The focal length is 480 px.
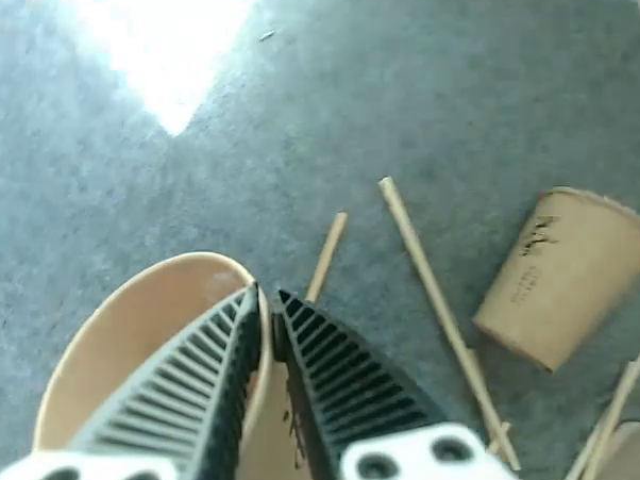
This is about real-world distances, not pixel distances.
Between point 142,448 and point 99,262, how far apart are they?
21.3cm

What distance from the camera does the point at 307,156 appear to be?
11.37 inches

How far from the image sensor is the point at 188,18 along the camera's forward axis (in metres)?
0.28

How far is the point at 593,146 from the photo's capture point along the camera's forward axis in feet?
0.99

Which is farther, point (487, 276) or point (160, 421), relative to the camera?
point (487, 276)

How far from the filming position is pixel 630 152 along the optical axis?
0.31 meters

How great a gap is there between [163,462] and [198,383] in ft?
0.07

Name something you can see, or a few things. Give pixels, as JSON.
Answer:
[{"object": "tan paper cup", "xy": [122, 346]}]

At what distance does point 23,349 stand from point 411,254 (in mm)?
228

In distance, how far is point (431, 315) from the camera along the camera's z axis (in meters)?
0.29

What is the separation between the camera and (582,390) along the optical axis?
0.32 m

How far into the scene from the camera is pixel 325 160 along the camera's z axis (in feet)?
0.95

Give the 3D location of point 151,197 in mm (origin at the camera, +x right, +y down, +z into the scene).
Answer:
(-96, -24, 274)

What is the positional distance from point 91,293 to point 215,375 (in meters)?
0.20

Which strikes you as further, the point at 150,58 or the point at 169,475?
the point at 150,58

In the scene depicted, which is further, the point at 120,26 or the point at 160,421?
the point at 120,26

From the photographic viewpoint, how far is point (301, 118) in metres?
0.29

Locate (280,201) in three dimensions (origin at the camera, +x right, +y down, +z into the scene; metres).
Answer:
(-0.024, -0.023, 0.285)
